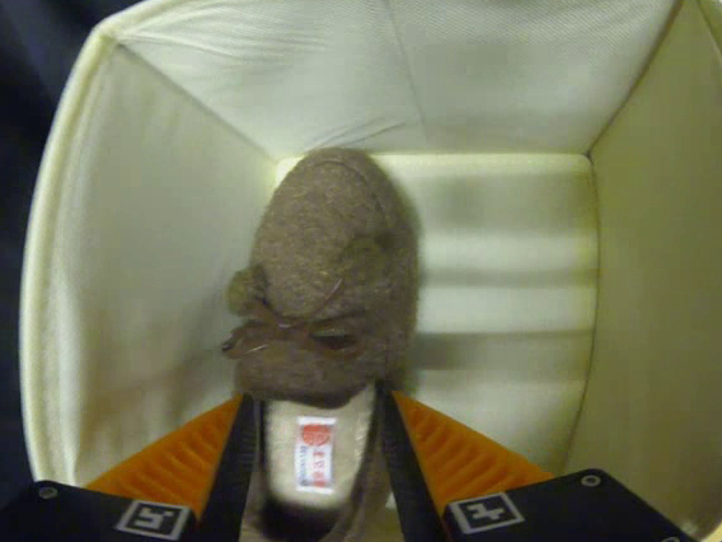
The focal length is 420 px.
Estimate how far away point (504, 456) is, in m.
0.090
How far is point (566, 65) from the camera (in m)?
0.116
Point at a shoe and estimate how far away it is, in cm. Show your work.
Position in the image: (323, 289)
Opposite edges: (224, 350), (403, 362)
Span in the image = √((403 − 224)² + (362 − 350)²) = 179 px
Actual span ≈ 7.0 cm
Depth = focal length × actual span / span in the image = 420 × 7.0 / 179 = 16.4 cm
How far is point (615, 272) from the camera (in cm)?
15.9
